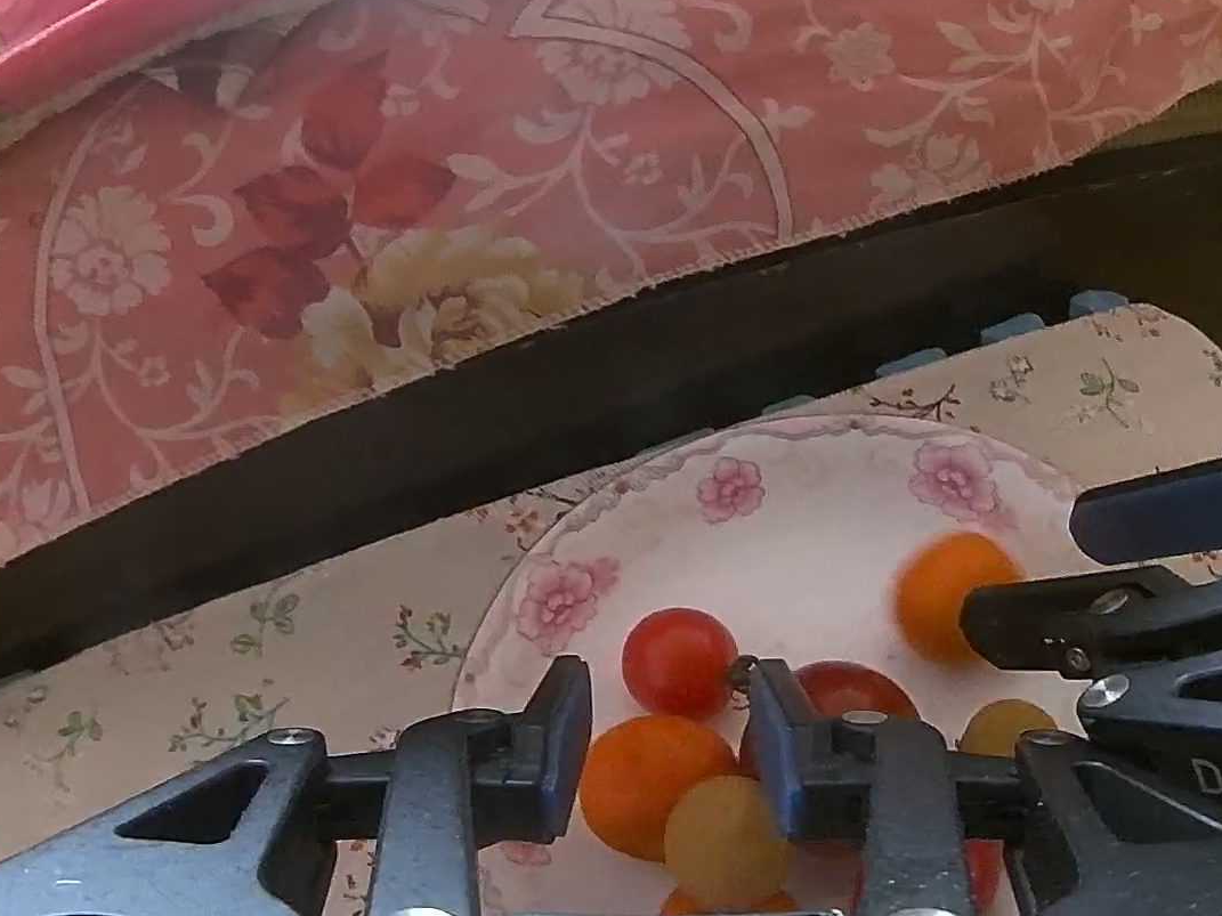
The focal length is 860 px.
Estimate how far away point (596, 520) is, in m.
0.233
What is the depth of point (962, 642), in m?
0.200
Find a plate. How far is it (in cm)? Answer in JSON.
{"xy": [782, 527], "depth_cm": 24.3}
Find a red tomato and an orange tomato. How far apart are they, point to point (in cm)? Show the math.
Red tomato: at (680, 656), depth ≈ 20.1 cm
Orange tomato: at (960, 564), depth ≈ 20.0 cm
Gap in the image plane ≈ 7.2 cm
Depth gap = 20.1 - 20.0 = 0.1 cm
Straight-line distance = √(gap in the image plane² + depth gap²) = √(7.2² + 0.1²) = 7.2 cm
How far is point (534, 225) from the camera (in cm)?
24.1
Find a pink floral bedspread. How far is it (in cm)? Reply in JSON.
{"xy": [471, 156], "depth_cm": 23.0}
